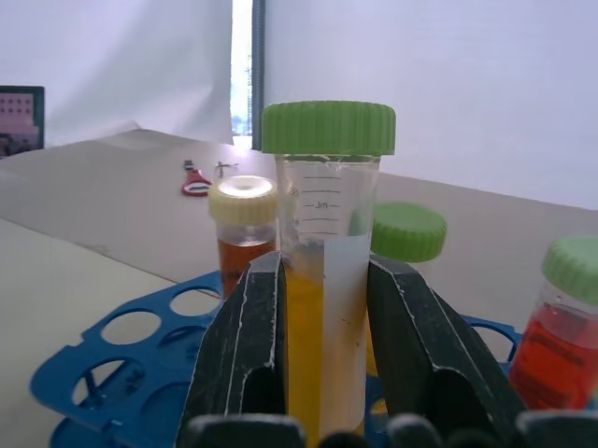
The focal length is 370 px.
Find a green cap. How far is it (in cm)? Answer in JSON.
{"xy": [343, 128], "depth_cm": 7.8}
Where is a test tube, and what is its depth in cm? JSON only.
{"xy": [329, 145], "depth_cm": 7.9}
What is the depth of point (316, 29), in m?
0.837
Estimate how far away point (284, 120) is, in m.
0.081
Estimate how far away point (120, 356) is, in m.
0.160
